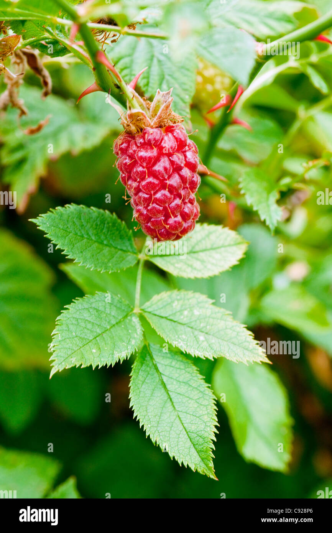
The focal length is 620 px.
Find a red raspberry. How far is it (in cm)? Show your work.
Location: (160, 179)
Edge pixels: (148, 128), (175, 240)
Span in the image = √((175 − 148)² + (240 − 128)²) = 115 px
Real span ≈ 2.9 cm
Distance = focal length × real span / span in the image = 620 × 2.9 / 115 = 15.6 cm
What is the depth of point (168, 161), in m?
0.155
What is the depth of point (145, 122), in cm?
15.3
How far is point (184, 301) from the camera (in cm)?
17.1
